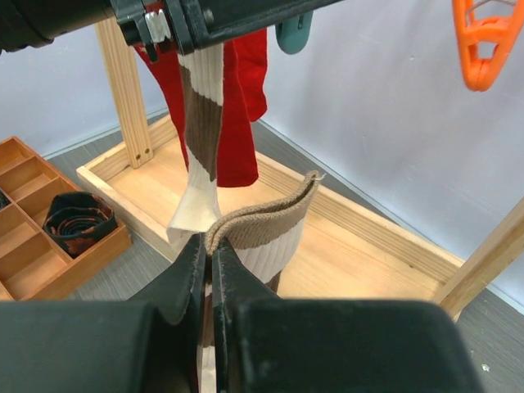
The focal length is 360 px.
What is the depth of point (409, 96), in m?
0.495
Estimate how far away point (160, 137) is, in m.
0.697
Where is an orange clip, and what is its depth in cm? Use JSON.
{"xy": [494, 29], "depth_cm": 13.9}
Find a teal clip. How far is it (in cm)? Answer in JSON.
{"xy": [291, 29], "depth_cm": 17.6}
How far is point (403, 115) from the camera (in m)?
0.515
